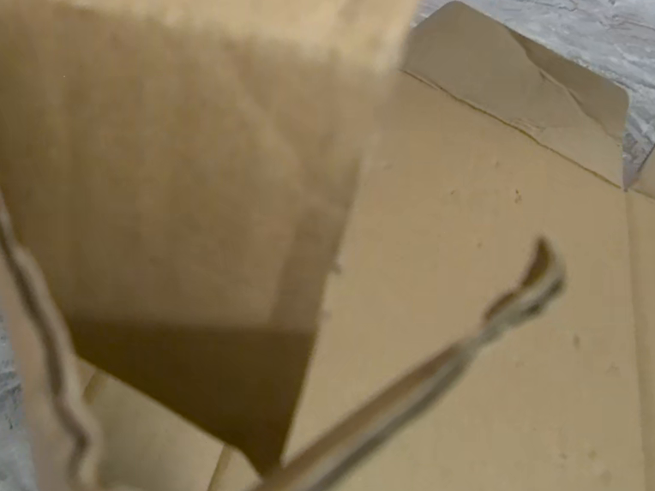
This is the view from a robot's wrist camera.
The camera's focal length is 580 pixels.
The estimated depth of the spot at <609, 207> from the camera is 36.2 cm.
The spot at <537, 213> has a depth from the camera of 33.1 cm.
The scene depth at the spot at <648, 322> is 32.3 cm.
A string stretched from the spot at <609, 207> to the spot at <440, 206> would measure 10.9 cm.
In camera coordinates, the spot at <639, 460> has a depth of 27.2 cm.
